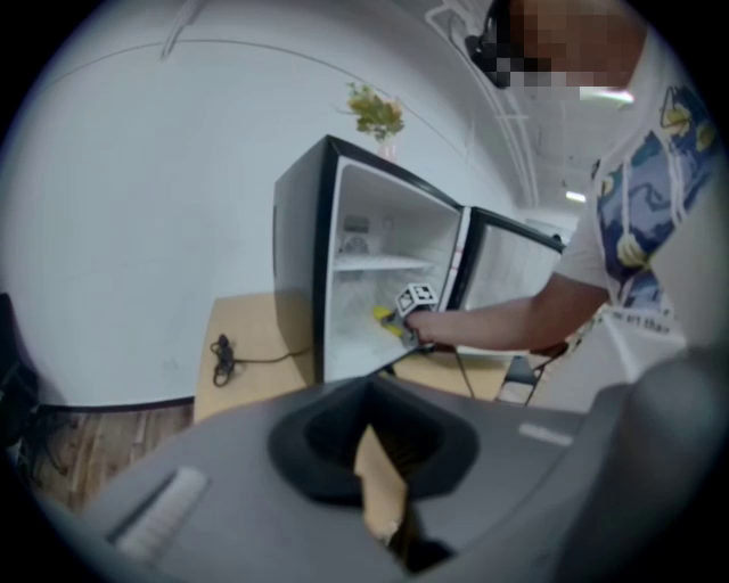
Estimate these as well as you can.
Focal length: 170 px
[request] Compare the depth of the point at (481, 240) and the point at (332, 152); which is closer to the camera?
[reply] point at (332, 152)
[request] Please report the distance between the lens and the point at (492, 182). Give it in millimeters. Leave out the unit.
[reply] 2169
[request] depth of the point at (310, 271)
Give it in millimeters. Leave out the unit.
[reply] 224
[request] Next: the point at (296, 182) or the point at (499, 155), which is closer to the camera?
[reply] point at (296, 182)
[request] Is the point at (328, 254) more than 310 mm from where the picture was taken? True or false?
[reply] False
